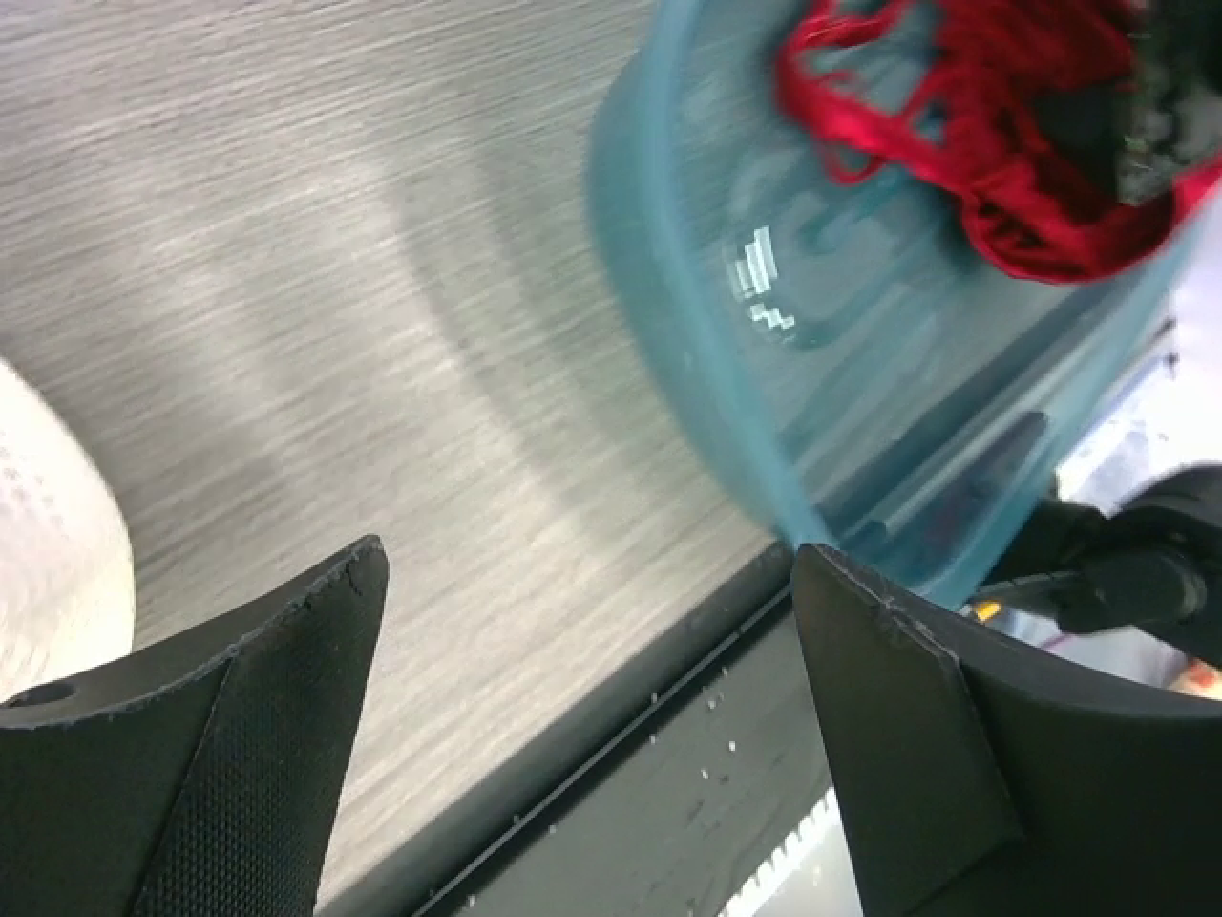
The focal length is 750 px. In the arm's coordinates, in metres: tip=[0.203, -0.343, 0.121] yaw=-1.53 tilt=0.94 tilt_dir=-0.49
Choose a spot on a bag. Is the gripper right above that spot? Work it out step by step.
Bag: pixel (1041, 220)
Going straight down, the gripper lands at: (403, 490)
Error right in the picture ~ 0.303 m
Error up in the picture ~ 0.113 m
Picture right, in the arm's axes = (cos(yaw), sin(yaw)) = (cos(-1.53), sin(-1.53)) = (0.041, -0.999)
Picture up, in the arm's axes = (-sin(yaw), cos(yaw)) = (0.999, 0.041)
Move = error right * picture right + error up * picture up = 0.303 * (0.041, -0.999) + 0.113 * (0.999, 0.041) = (0.125, -0.298) m
New position = tip + move = (0.203, -0.343) + (0.125, -0.298) = (0.328, -0.641) m
Length of the move = sqrt(0.125**2 + (-0.298)**2) = 0.323 m
Lined up (within 0.02 m)? 0.323 >= 0.02, so no
